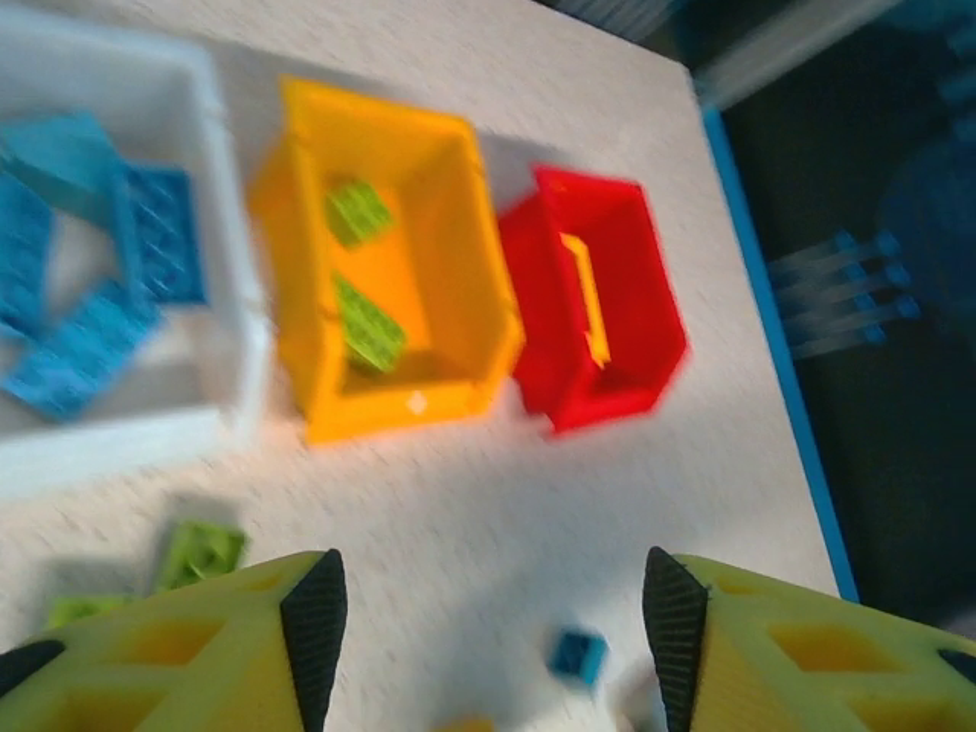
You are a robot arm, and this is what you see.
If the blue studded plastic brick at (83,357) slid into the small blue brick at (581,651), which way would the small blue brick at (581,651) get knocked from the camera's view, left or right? right
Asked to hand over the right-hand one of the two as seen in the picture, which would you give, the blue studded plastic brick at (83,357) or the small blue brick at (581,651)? the small blue brick
